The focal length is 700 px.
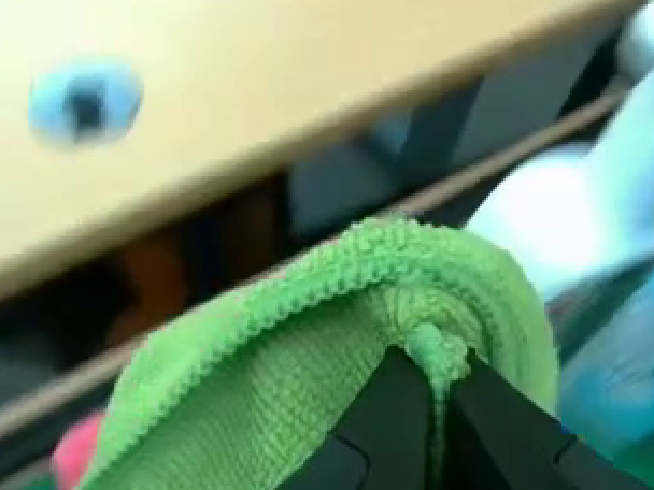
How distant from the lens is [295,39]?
575 mm

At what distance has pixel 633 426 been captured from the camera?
1.201 ft

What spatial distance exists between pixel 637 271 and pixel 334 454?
1.050ft

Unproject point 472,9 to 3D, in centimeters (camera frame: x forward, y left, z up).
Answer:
(63.0, -13.1, 21.2)

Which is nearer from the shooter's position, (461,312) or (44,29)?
(461,312)

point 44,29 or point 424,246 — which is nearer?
point 424,246

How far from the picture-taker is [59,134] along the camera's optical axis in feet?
1.565

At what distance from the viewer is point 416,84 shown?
1.872 ft

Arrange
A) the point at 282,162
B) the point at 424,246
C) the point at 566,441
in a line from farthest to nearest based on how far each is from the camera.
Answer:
the point at 282,162
the point at 424,246
the point at 566,441

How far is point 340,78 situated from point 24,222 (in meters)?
0.260

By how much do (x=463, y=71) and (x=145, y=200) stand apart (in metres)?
0.297

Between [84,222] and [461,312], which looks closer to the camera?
[461,312]

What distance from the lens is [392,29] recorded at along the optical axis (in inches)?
23.62

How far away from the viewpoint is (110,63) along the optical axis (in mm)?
525

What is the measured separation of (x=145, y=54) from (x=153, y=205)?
0.143 metres

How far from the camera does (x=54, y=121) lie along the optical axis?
0.483m

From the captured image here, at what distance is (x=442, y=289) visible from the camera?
0.102 meters

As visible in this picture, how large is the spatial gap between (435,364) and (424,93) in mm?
512

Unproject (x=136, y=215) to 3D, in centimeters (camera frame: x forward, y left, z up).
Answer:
(45.5, 12.3, 1.9)

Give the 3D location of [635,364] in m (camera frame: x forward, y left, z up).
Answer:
(0.333, -0.150, -0.058)

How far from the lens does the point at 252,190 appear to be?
1.781 feet

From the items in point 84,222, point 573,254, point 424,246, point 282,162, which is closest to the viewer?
point 424,246

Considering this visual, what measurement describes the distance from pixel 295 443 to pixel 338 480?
0.153 feet
